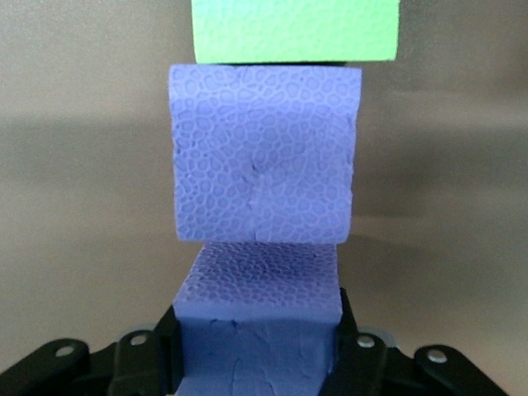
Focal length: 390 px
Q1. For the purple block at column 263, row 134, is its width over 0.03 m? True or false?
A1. True

